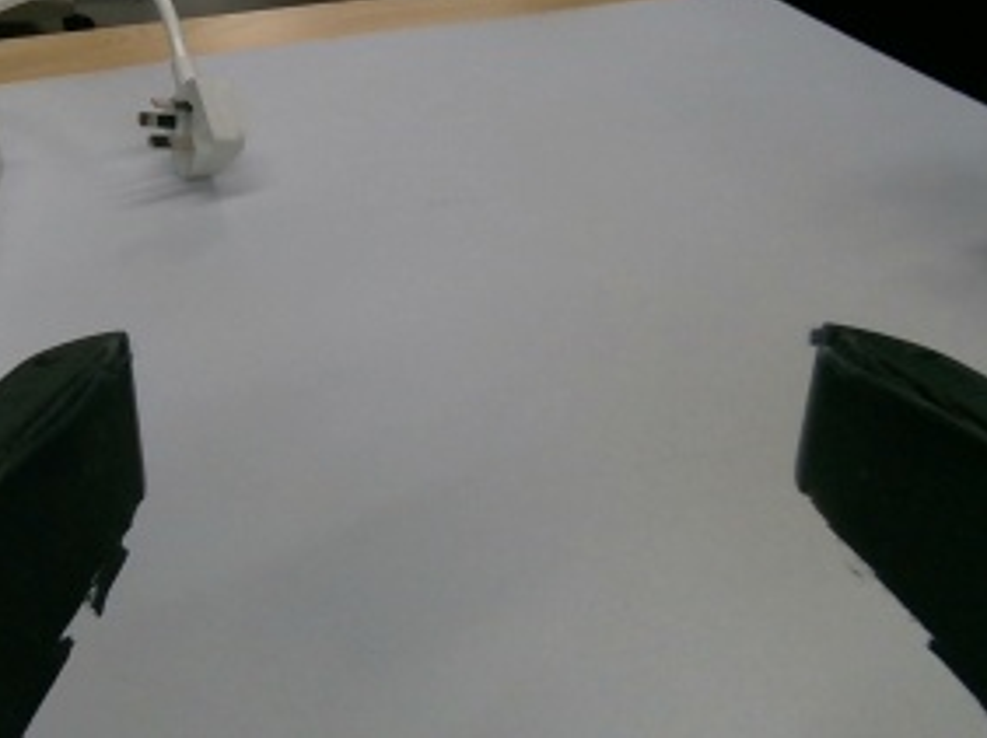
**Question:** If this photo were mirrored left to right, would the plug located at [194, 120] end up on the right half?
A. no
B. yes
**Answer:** B. yes

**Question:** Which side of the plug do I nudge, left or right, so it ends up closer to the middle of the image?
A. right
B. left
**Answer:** B. left

